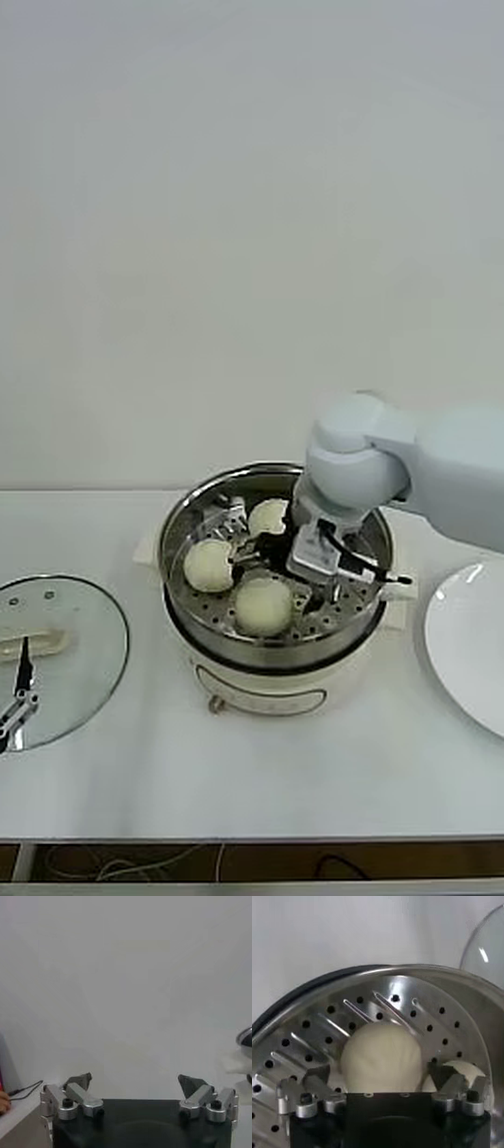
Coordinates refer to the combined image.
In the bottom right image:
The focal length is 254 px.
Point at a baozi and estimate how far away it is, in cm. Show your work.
Pixel: (381, 1053)
Endpoints: (341, 1056), (421, 1056)
Apparent size = 421 - 341 = 80 px
True size ≈ 7.8 cm
Distance from the camera = focal length * true size / apparent size = 254 * 7.8 / 80 = 24.8 cm
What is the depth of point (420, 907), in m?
0.40
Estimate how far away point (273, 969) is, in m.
0.34
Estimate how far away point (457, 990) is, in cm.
24.8
